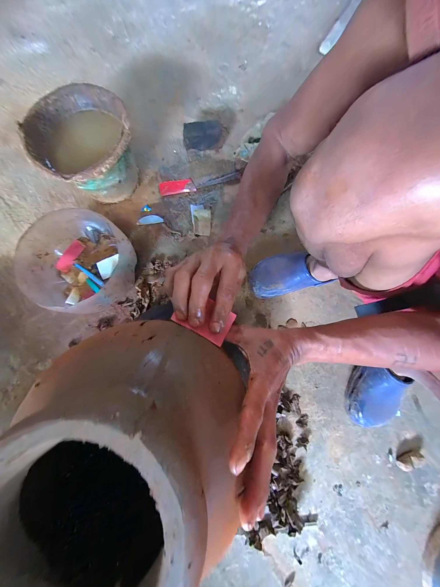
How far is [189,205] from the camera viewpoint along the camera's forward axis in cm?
58.9

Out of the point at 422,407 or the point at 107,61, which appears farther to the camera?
the point at 107,61

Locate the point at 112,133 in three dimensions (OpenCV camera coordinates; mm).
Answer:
(-303, -450, 541)

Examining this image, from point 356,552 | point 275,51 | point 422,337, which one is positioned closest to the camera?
point 422,337

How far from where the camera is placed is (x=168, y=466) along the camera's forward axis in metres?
0.114

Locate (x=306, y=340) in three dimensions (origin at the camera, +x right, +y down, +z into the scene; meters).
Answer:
(0.118, 0.064, 0.261)

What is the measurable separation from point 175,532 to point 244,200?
374mm

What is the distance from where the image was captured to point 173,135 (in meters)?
0.643

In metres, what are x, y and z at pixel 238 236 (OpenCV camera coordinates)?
(0.031, -0.094, 0.319)

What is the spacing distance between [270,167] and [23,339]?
729mm

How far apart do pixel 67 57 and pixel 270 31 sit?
0.758 meters

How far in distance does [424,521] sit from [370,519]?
0.123m

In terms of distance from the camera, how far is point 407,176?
10.5 cm

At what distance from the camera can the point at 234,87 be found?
0.655 metres

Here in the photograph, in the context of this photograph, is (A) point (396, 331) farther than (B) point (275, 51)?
No

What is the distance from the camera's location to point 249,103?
646mm

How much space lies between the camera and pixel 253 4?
2.373 feet

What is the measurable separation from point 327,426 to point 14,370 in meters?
0.819

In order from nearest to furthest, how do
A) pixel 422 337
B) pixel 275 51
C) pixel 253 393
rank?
1. pixel 253 393
2. pixel 422 337
3. pixel 275 51

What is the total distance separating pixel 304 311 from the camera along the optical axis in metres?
0.534

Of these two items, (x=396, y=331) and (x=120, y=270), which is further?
(x=120, y=270)

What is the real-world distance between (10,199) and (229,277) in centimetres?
81.1

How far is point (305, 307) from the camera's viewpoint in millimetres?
535
